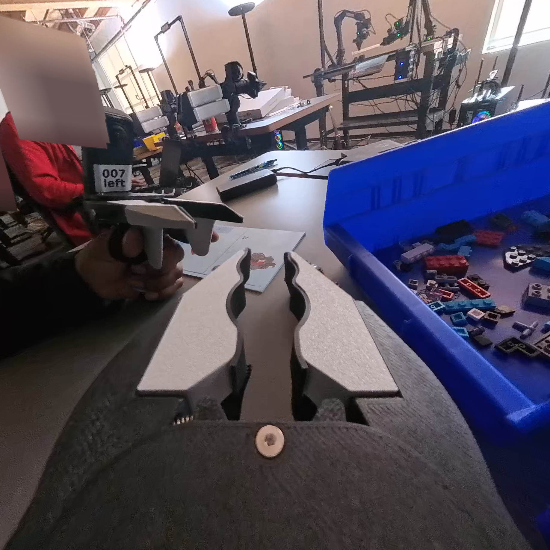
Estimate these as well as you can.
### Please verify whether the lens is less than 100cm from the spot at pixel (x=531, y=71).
nope

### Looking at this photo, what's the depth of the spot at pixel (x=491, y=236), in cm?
approx. 24.9cm

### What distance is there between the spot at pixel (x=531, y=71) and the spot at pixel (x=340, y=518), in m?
approx. 3.807m

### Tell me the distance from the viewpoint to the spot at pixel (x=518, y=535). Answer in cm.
approx. 4.3cm

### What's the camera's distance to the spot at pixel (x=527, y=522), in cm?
approx. 11.1cm

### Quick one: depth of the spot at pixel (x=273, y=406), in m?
approx. 0.174m

